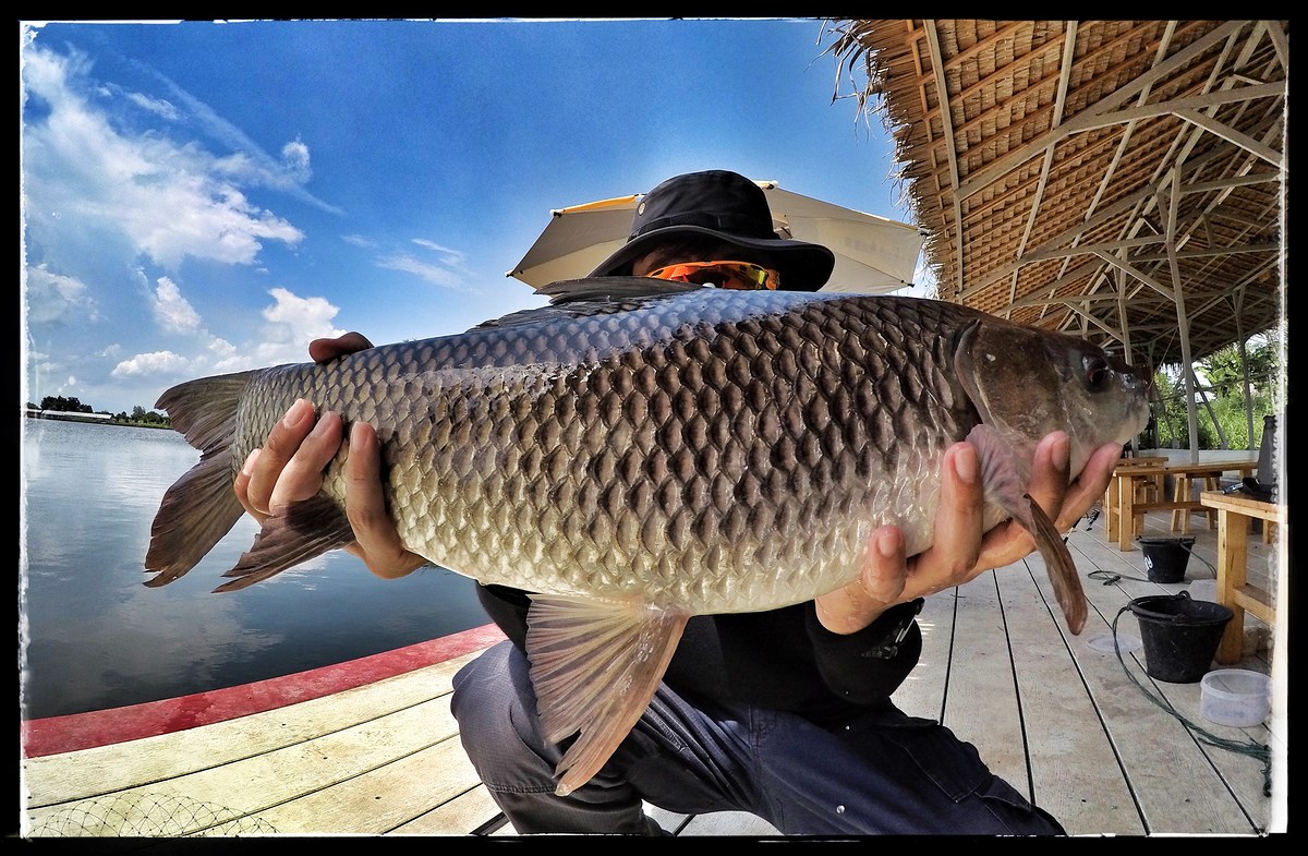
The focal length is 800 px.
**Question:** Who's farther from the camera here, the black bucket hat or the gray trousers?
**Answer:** the black bucket hat

